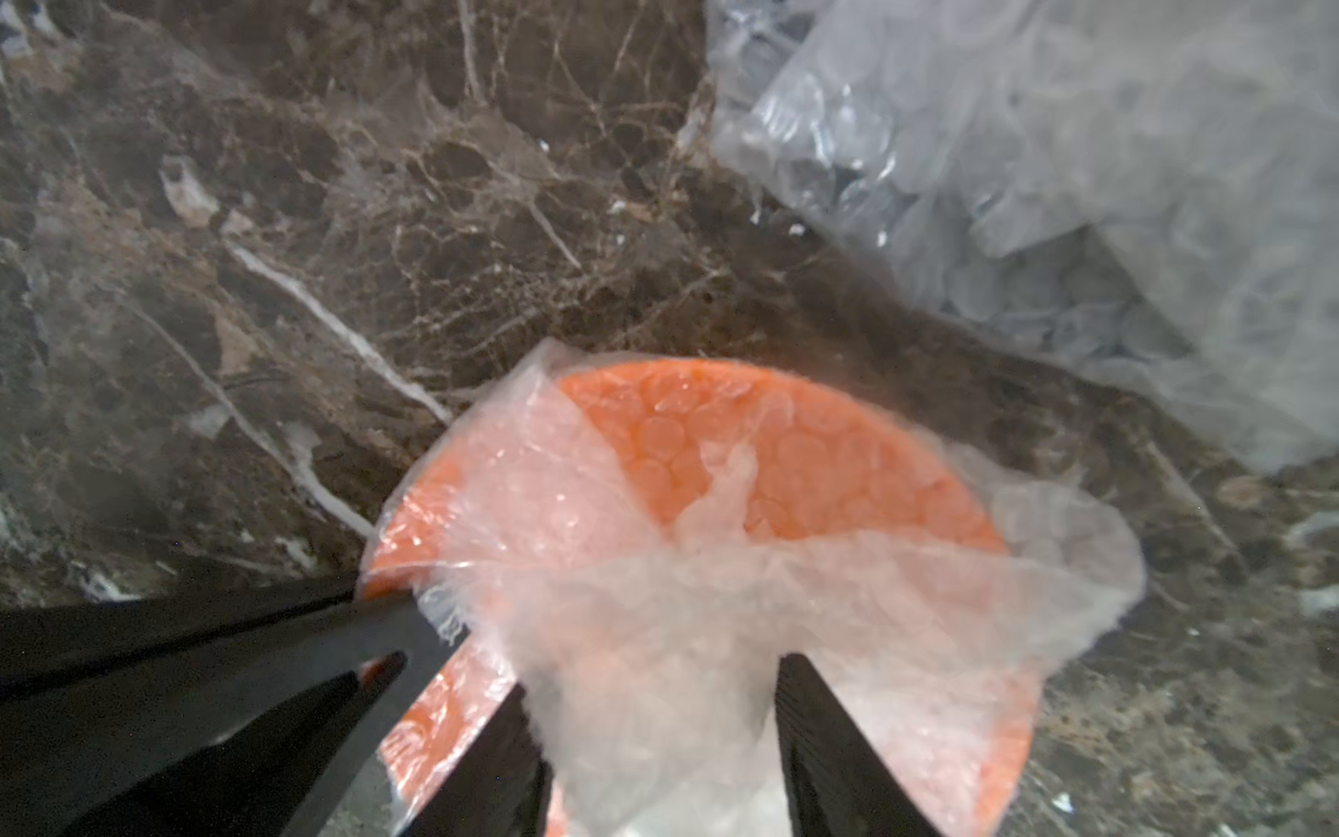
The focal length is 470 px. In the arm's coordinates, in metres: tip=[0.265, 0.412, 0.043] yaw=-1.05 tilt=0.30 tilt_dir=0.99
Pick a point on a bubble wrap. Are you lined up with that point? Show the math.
Bubble wrap: at (1071, 164)
Spot straight below the gripper: (685, 597)
Error right in the picture: about 0.062 m
Error up in the picture: about 0.089 m
Picture right, in the arm's axes = (cos(yaw), sin(yaw)) = (cos(-1.05), sin(-1.05)) = (0.498, -0.867)
Picture up, in the arm's axes = (-sin(yaw), cos(yaw)) = (0.867, 0.498)
Move = error right * picture right + error up * picture up = 0.062 * (0.498, -0.867) + 0.089 * (0.867, 0.498) = (0.108, -0.009) m
Goal = tip + move = (0.265, 0.412) + (0.108, -0.009) = (0.373, 0.403) m
Length of the move = sqrt(0.108^2 + (-0.009)^2) = 0.108 m
Lined up (within 0.02 m)? 0.108 >= 0.02, so no
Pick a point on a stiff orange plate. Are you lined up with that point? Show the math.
Stiff orange plate: at (848, 475)
Spot straight below the gripper: (685, 597)
Error right in the picture: about 0.033 m
Error up in the picture: about 0.041 m
Picture right, in the arm's axes = (cos(yaw), sin(yaw)) = (cos(-1.05), sin(-1.05)) = (0.498, -0.867)
Picture up, in the arm's axes = (-sin(yaw), cos(yaw)) = (0.867, 0.498)
Move = error right * picture right + error up * picture up = 0.033 * (0.498, -0.867) + 0.041 * (0.867, 0.498) = (0.052, -0.008) m
Goal = tip + move = (0.265, 0.412) + (0.052, -0.008) = (0.317, 0.404) m
Length of the move = sqrt(0.052^2 + (-0.008)^2) = 0.053 m
Lined up (within 0.02 m)? 0.053 >= 0.02, so no
